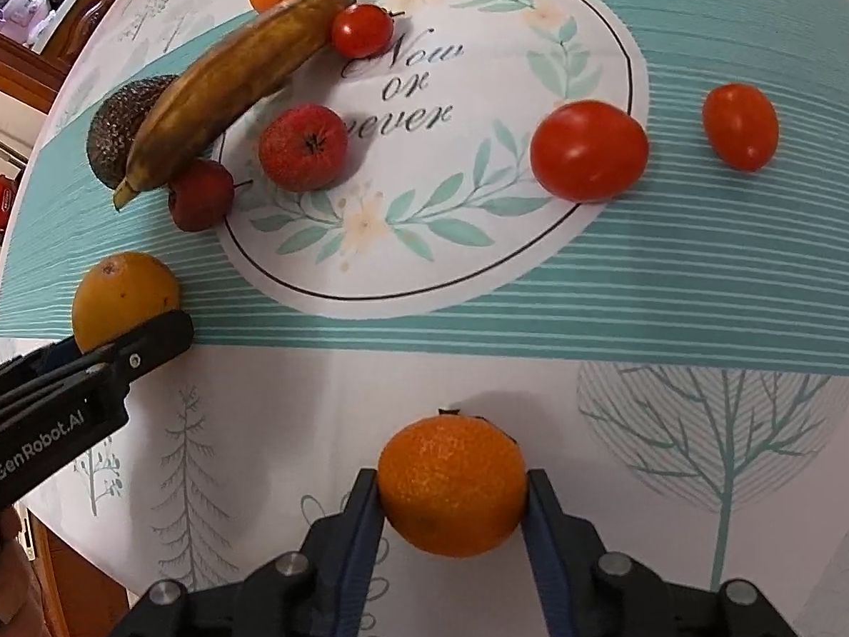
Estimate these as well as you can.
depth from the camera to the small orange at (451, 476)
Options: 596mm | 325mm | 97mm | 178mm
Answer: 97mm
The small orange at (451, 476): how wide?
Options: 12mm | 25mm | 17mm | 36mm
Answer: 36mm
